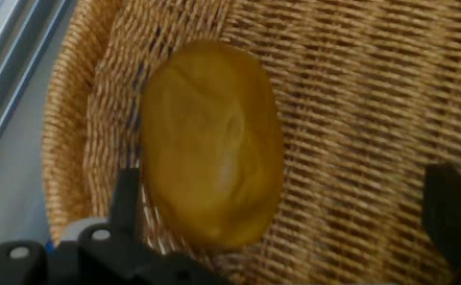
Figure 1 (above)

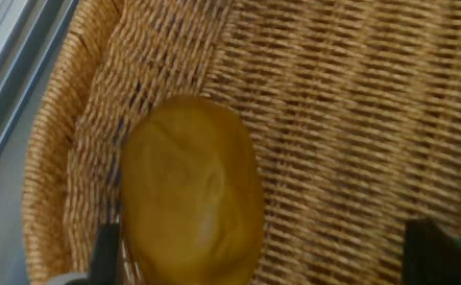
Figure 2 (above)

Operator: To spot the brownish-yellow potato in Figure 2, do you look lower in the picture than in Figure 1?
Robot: yes
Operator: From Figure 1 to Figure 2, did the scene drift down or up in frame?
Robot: down
